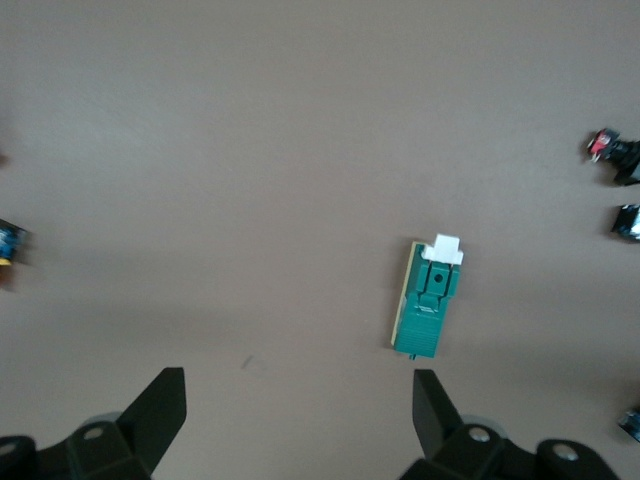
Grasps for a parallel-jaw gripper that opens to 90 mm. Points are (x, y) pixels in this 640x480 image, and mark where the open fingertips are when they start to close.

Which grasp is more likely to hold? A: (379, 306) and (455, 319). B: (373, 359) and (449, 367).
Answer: A

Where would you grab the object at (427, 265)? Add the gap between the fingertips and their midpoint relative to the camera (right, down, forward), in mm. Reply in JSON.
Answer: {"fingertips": [[383, 289], [463, 297]], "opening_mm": 89, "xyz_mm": [110, 54, 422]}

